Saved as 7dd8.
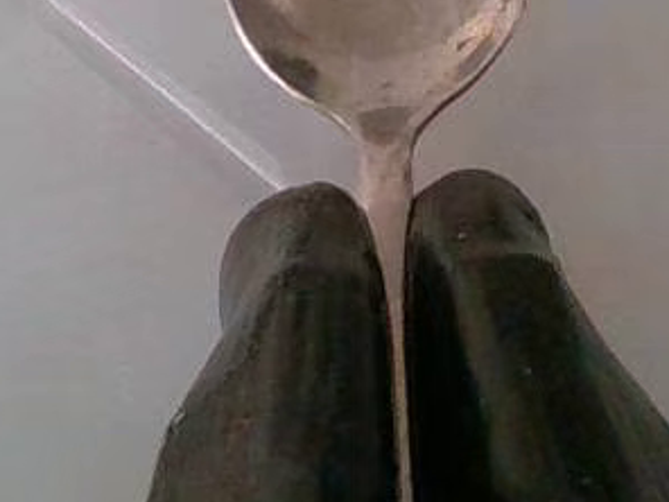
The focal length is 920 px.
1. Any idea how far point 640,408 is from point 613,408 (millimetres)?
3 millimetres
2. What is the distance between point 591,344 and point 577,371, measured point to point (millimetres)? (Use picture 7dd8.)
4 millimetres
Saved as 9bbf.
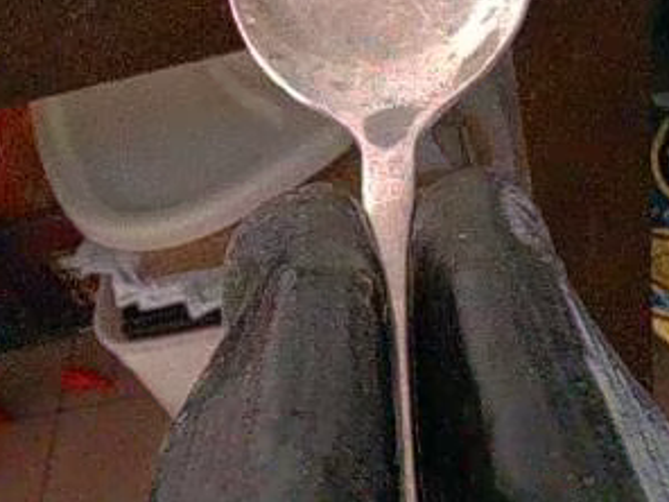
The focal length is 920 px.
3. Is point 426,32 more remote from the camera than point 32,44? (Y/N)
N
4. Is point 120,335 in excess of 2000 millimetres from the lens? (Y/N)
N
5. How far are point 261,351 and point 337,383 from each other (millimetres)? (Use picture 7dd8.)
6 millimetres
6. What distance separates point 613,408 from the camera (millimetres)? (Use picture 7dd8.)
64 millimetres
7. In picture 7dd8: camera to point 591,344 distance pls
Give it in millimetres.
69 millimetres
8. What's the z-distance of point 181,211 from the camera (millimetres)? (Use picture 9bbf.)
864 millimetres
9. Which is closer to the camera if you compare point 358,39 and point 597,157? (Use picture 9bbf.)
point 358,39
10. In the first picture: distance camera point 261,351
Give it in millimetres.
68 millimetres
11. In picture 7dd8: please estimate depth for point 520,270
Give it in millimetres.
74 millimetres
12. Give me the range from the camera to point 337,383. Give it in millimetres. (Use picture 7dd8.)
65 millimetres
